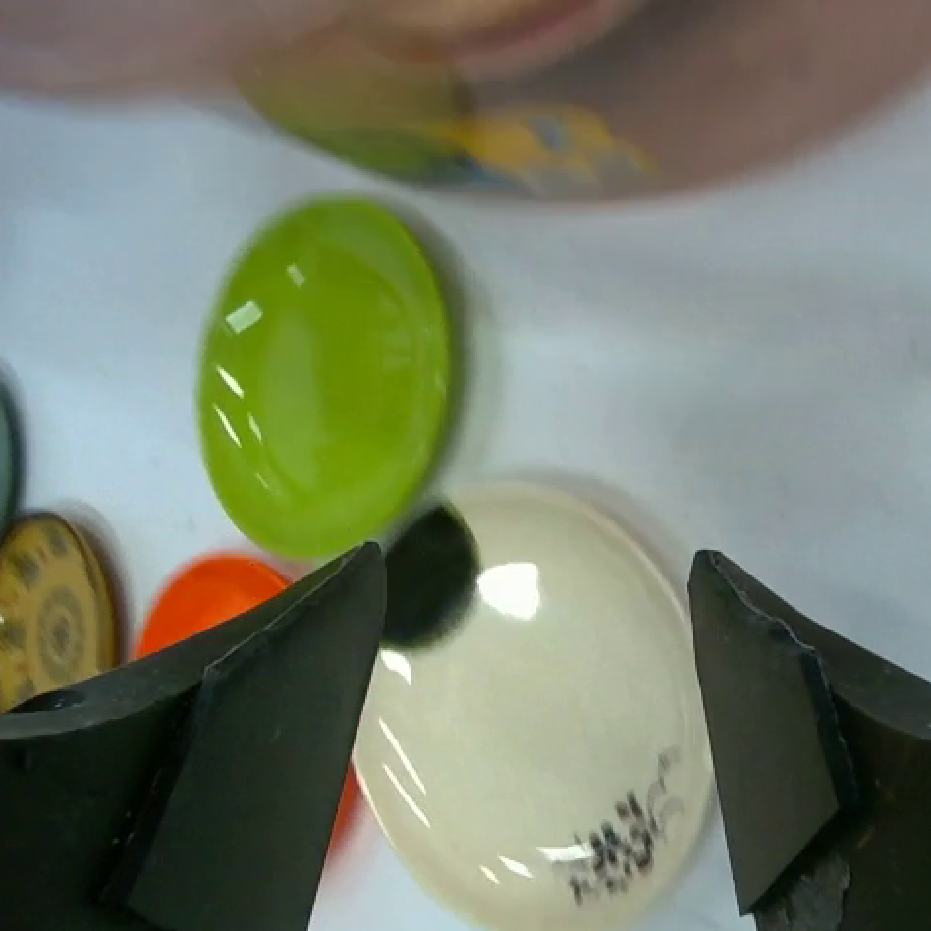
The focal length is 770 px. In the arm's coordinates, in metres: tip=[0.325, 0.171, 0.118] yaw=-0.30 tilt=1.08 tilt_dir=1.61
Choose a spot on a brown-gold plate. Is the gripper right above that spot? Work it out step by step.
Brown-gold plate: at (38, 611)
Going straight down, the gripper lands at: (725, 566)
Error right in the picture ≈ -0.431 m
Error up in the picture ≈ -0.032 m
Picture right, in the arm's axes = (cos(yaw), sin(yaw)) = (cos(-0.30), sin(-0.30)) = (0.955, -0.296)
Picture up, in the arm's axes = (-sin(yaw), cos(yaw)) = (0.296, 0.955)
Move = error right × picture right + error up × picture up = -0.431 × (0.955, -0.296) + (-0.032) × (0.296, 0.955) = (-0.421, 0.097) m
New position = tip + move = (0.325, 0.171) + (-0.421, 0.097) = (-0.096, 0.268) m
Distance to move = √((-0.421)² + 0.097²) = 0.432 m
Lined up (within 0.02 m)? 0.432 ≥ 0.02, so no
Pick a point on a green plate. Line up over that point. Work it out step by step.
Green plate: at (323, 376)
Going straight down, the gripper lands at: (725, 566)
Error right in the picture ≈ -0.175 m
Error up in the picture ≈ 0.080 m
Picture right, in the arm's axes = (cos(yaw), sin(yaw)) = (cos(-0.30), sin(-0.30)) = (0.955, -0.296)
Picture up, in the arm's axes = (-sin(yaw), cos(yaw)) = (0.296, 0.955)
Move = error right × picture right + error up × picture up = -0.175 × (0.955, -0.296) + 0.080 × (0.296, 0.955) = (-0.143, 0.128) m
New position = tip + move = (0.325, 0.171) + (-0.143, 0.128) = (0.182, 0.299) m
Distance to move = √((-0.143)² + 0.128²) = 0.192 m
Already lined up (within 0.02 m)? 0.192 ≥ 0.02, so no
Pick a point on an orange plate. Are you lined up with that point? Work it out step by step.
Orange plate: at (197, 600)
Going straight down, the gripper lands at: (725, 566)
Error right in the picture ≈ -0.256 m
Error up in the picture ≈ -0.018 m
Picture right, in the arm's axes = (cos(yaw), sin(yaw)) = (cos(-0.30), sin(-0.30)) = (0.955, -0.296)
Picture up, in the arm's axes = (-sin(yaw), cos(yaw)) = (0.296, 0.955)
Move = error right × picture right + error up × picture up = -0.256 × (0.955, -0.296) + (-0.018) × (0.296, 0.955) = (-0.250, 0.059) m
New position = tip + move = (0.325, 0.171) + (-0.250, 0.059) = (0.075, 0.230) m
Distance to move = √((-0.250)² + 0.059²) = 0.257 m
Lined up (within 0.02 m)? 0.257 ≥ 0.02, so no
